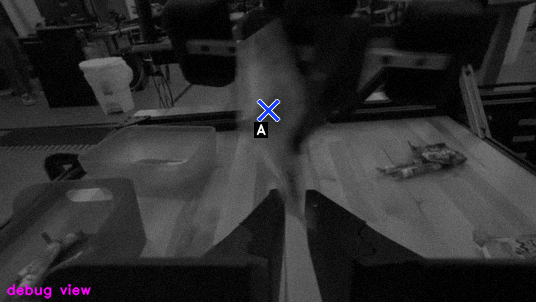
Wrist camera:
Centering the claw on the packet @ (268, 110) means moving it 1.1 cm to the left and 3.8 cm up.
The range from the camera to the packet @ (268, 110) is 9.0 cm.
